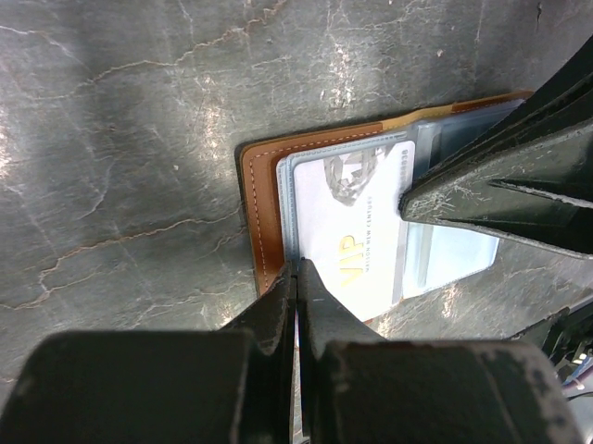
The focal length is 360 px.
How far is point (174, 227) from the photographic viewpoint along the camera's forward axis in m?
0.124

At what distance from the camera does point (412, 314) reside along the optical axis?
8.71 inches

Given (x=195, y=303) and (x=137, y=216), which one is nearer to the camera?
(x=137, y=216)

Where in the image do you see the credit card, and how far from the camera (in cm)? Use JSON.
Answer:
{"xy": [357, 231], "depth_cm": 15.8}

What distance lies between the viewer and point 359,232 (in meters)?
0.159

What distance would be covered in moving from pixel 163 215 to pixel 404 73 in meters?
0.108

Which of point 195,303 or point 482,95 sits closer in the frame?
point 195,303

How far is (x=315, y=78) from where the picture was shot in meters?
0.128

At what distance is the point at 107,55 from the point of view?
0.315ft

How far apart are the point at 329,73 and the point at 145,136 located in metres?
0.067

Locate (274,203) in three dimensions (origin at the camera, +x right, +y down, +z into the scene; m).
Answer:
(-0.010, -0.008, 0.137)

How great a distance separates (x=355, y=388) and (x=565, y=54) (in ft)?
0.779

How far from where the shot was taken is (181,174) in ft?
0.388

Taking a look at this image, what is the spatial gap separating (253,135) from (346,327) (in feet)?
0.243

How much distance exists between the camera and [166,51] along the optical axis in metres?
0.102

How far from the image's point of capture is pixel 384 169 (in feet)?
0.495

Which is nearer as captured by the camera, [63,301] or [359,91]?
[63,301]

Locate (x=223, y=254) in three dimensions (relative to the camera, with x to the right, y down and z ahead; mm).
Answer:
(-30, 12, 138)
